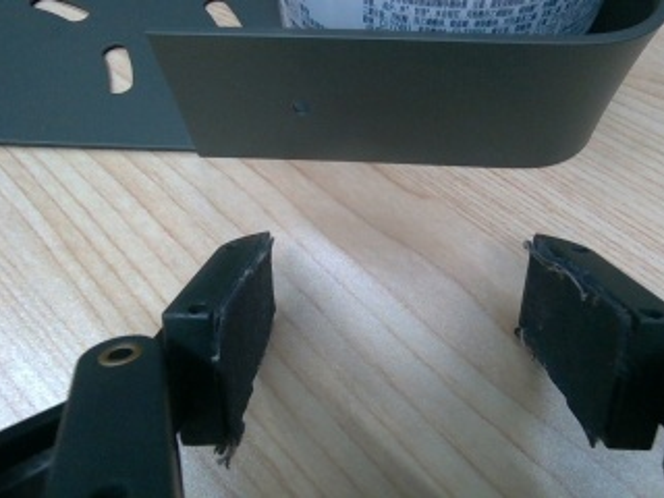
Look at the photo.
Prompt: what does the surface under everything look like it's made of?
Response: it looks like light wood, or something with a wood-grain finish.

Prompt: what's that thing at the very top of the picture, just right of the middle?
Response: it's the lower part of a rounded, light-coloured object covered in small dark printing, maybe a can or bottle.

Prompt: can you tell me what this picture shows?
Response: two worn black gripper fingers are open over a pale wood-grain surface, with a dark grey curved holder in front of them and a rounded, printed object sitting inside it.

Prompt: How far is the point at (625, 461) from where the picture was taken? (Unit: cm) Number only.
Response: 8.9

